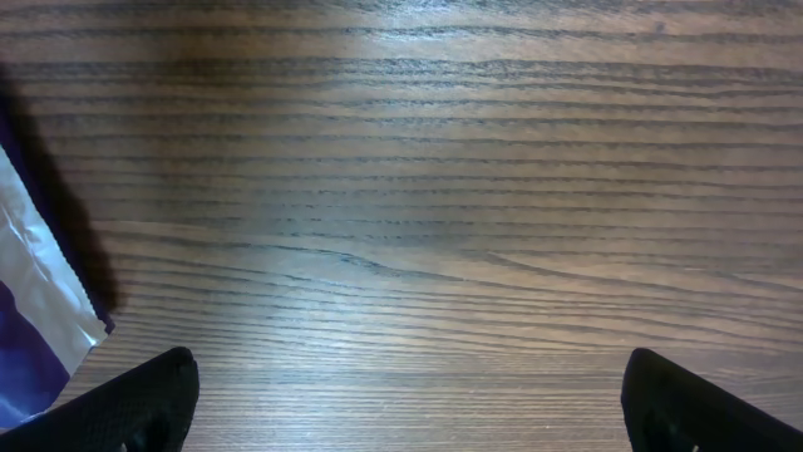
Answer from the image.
Query: Find: distance between gripper tips and the purple packet at (54,328). In m, please.
Result: About 0.114 metres
